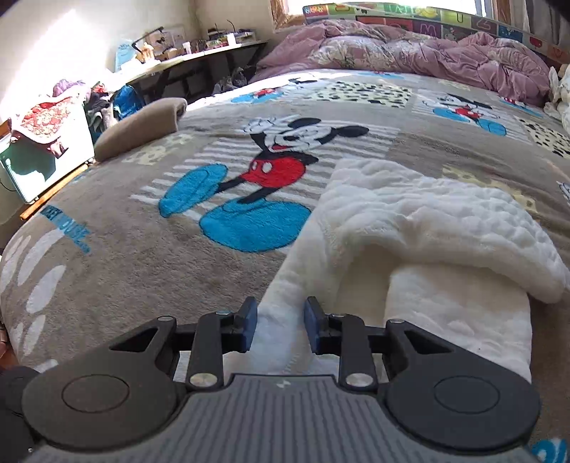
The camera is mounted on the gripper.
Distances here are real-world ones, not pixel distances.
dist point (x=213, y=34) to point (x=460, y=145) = 2026 mm
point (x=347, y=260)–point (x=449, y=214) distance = 76 mm
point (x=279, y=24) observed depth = 1355 mm
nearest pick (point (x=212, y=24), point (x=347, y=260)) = point (x=347, y=260)
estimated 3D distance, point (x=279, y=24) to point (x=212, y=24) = 601 mm
